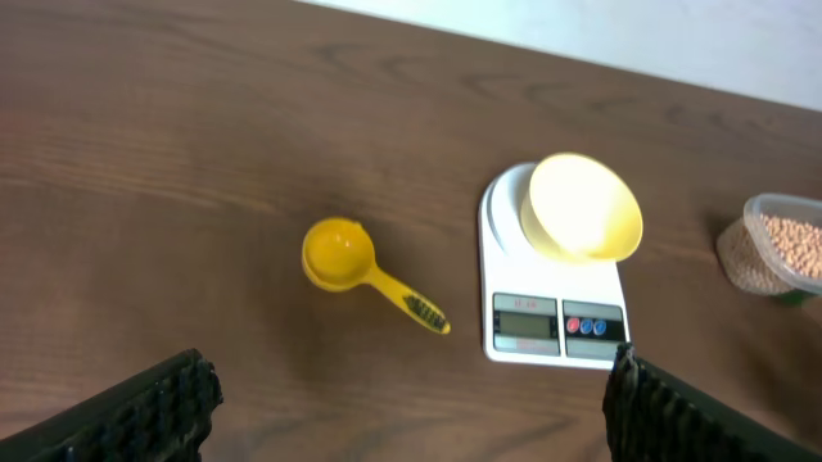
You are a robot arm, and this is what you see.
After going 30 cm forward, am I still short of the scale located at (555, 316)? nope
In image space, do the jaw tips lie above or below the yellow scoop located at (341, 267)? below
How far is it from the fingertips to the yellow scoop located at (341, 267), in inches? 11.5 in
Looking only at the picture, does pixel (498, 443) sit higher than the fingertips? nope
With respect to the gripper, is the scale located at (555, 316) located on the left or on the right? right
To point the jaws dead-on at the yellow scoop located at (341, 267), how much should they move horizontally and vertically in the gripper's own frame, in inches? left 2.6 in; down 4.9 in
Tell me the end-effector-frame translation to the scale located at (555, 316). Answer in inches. right 5.4 in; down 7.0 in; forward 10.0 in
